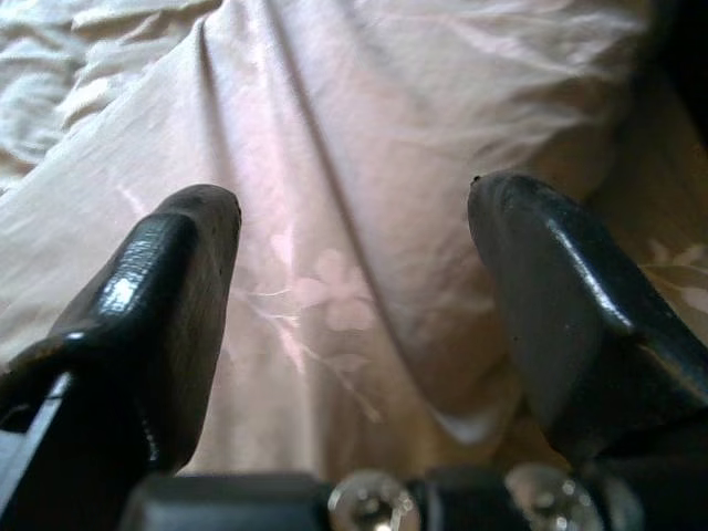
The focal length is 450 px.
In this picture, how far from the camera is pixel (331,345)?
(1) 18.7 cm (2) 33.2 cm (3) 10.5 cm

1

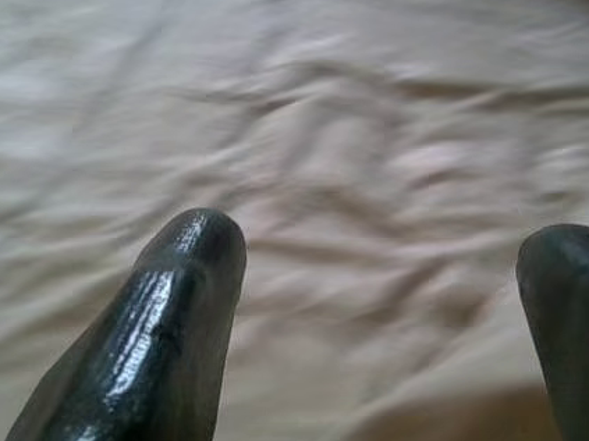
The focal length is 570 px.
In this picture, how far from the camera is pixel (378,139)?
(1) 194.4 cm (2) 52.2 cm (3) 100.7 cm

2

